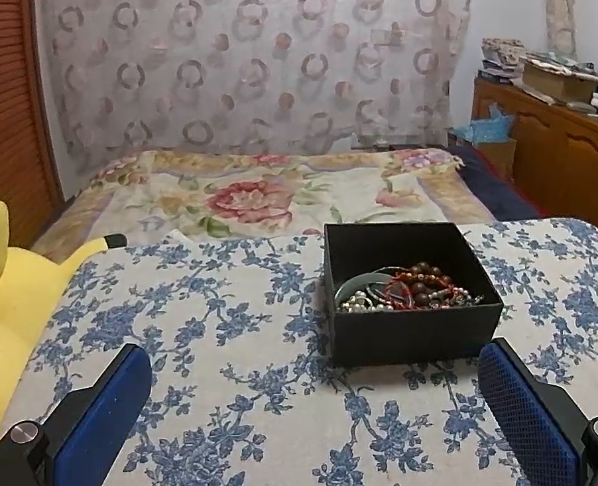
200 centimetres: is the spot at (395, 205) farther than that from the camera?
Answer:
no
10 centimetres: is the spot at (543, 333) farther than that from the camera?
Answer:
yes
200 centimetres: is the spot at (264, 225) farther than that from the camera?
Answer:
no
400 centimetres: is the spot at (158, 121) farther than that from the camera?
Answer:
no
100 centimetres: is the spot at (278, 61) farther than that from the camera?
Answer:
yes
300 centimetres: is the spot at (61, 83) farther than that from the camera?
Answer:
no
